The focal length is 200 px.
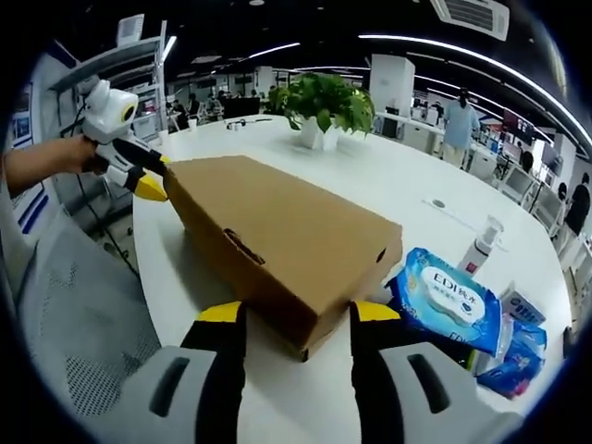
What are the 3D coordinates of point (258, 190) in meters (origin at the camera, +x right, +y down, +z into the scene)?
(-0.035, -0.026, 0.176)

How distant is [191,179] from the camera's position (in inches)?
7.57

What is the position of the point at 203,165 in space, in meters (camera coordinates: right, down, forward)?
(-0.127, -0.072, 0.235)

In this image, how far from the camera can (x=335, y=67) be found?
484.6 centimetres

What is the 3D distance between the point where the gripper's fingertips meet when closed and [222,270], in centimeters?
6.7

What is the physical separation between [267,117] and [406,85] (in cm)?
477.3

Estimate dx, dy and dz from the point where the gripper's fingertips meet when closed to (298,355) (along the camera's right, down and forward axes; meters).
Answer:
(-0.010, 0.082, 0.033)

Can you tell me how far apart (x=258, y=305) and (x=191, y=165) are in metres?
0.215

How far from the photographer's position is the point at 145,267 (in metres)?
0.233

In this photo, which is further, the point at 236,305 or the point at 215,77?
the point at 215,77

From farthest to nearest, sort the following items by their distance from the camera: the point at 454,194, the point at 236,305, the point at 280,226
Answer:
the point at 454,194 → the point at 280,226 → the point at 236,305

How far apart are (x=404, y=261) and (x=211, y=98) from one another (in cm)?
666.5

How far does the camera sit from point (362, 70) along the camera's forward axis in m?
4.512

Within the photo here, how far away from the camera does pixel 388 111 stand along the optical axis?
407.2cm

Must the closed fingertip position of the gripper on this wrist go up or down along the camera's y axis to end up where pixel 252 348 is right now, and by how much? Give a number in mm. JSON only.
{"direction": "down", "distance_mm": 78}

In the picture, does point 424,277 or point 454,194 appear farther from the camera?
point 454,194

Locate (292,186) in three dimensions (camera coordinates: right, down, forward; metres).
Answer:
(-0.004, -0.031, 0.184)

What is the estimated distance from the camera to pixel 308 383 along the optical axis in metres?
0.136

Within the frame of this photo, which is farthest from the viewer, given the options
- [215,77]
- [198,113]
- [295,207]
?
[215,77]

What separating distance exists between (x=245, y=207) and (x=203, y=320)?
9.2 centimetres

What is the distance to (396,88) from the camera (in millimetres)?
3821

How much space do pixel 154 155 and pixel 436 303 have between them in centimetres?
42.3

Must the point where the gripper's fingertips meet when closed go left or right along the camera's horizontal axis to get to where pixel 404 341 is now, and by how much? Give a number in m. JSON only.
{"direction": "right", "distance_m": 0.034}

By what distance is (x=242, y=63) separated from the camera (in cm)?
492.9

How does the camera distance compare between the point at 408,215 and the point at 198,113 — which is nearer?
the point at 408,215

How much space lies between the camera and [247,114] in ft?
8.392

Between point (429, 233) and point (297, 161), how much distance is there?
41.5 centimetres
